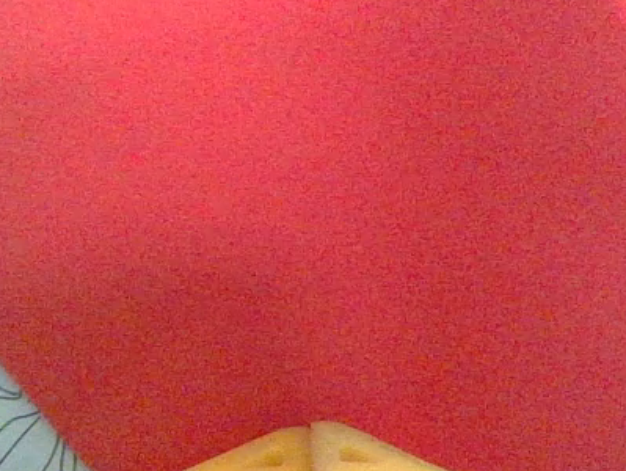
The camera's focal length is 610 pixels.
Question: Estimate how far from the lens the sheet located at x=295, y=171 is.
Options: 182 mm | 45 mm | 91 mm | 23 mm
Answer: 91 mm

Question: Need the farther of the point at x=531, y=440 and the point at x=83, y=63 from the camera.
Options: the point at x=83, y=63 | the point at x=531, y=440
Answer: the point at x=531, y=440

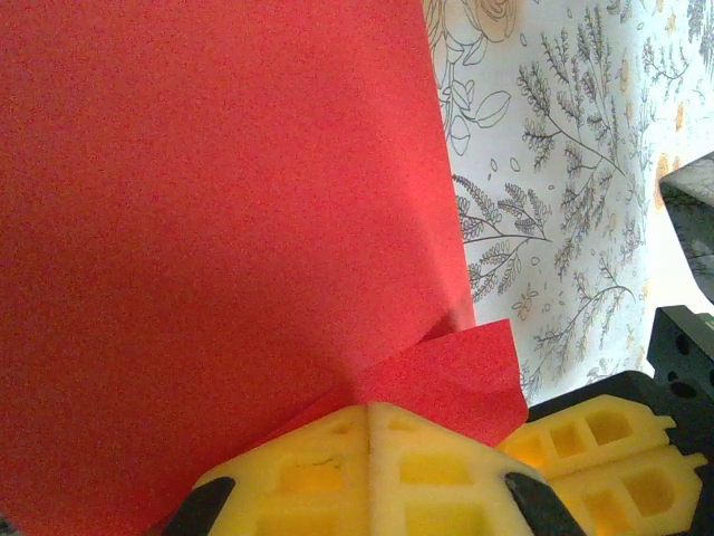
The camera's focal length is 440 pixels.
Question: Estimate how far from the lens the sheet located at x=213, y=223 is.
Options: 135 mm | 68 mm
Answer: 68 mm

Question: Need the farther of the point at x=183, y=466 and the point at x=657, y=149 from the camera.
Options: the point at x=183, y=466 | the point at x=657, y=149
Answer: the point at x=657, y=149

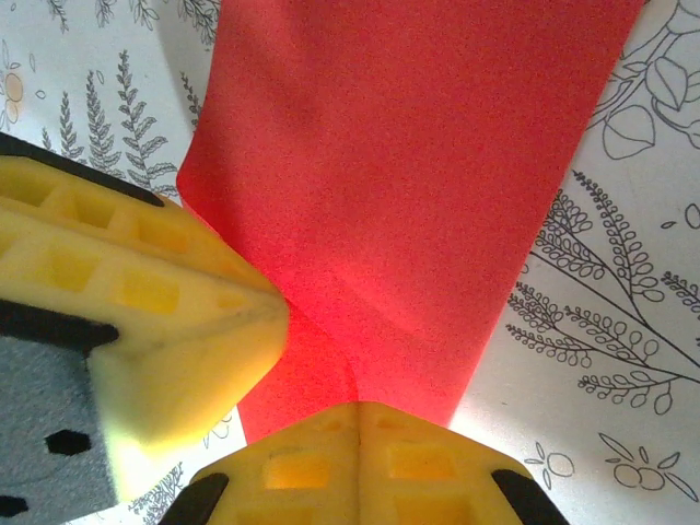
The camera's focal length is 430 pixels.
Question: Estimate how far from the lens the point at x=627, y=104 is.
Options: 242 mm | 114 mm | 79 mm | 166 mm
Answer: 79 mm

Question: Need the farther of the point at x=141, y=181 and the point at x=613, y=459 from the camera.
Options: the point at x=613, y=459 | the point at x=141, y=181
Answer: the point at x=141, y=181

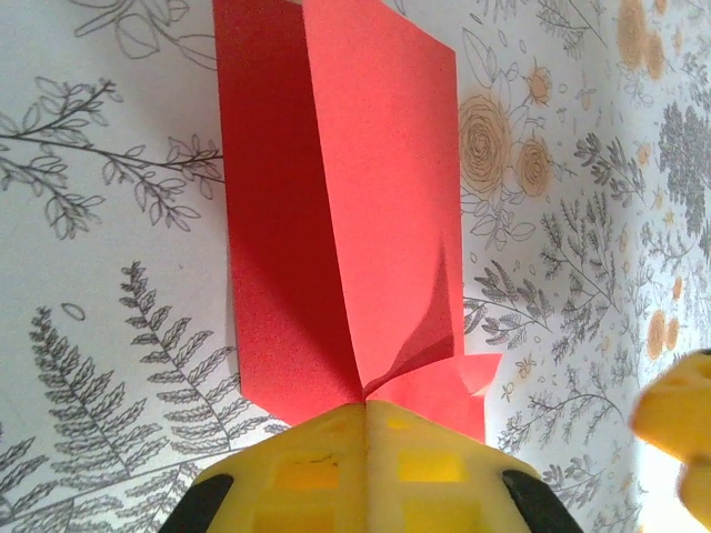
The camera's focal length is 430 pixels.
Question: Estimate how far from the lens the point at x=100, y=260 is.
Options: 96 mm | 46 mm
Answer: 96 mm

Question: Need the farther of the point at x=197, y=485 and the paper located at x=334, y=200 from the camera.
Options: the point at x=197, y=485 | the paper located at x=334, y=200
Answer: the paper located at x=334, y=200

